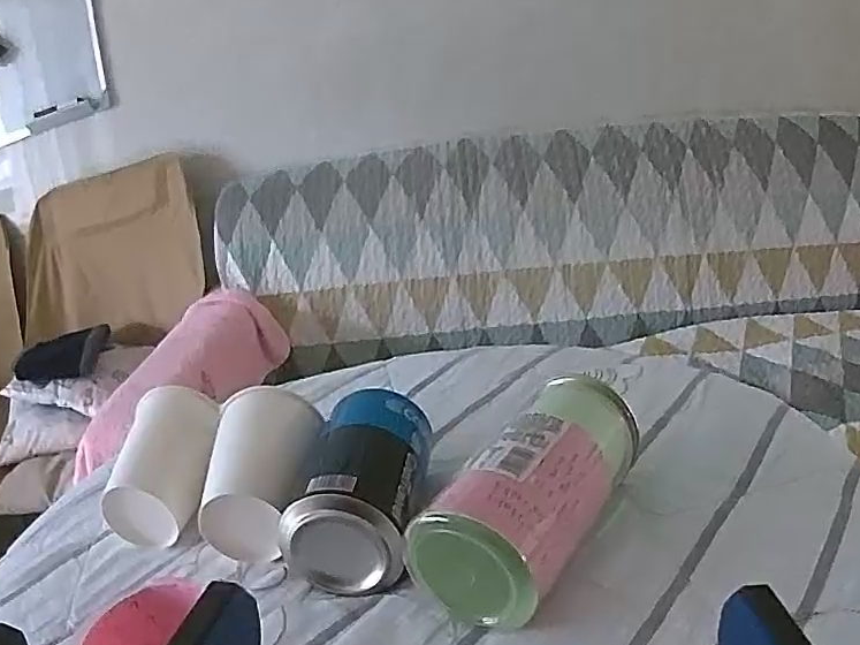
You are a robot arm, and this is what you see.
Which direction, left or right from the camera's perspective, does the pink-green canister travel if someone pushes it directly away from the cup?
=> Right
If a robot mixed up left and right and fetched what it thought was the left one of the cup and the pink-green canister in this image, which would it bring, the pink-green canister or the cup?
=> The pink-green canister
